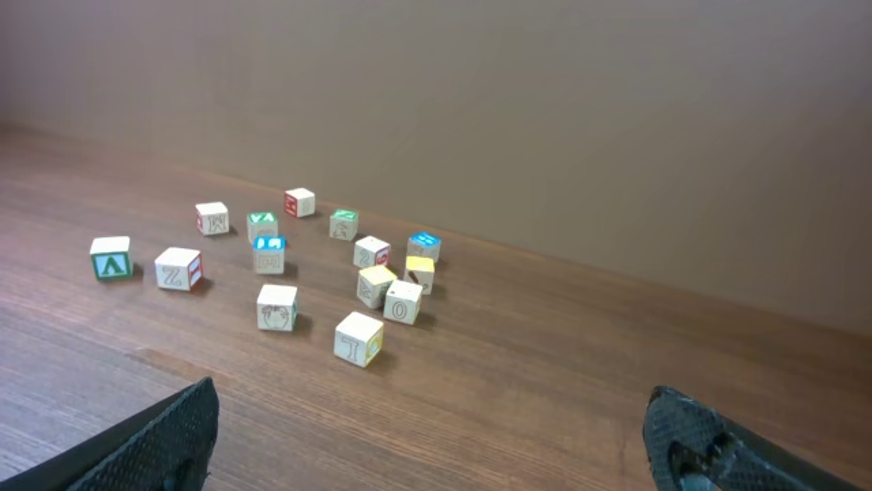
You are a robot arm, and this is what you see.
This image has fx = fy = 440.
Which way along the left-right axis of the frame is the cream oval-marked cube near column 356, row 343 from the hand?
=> left
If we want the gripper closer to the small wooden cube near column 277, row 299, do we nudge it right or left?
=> left
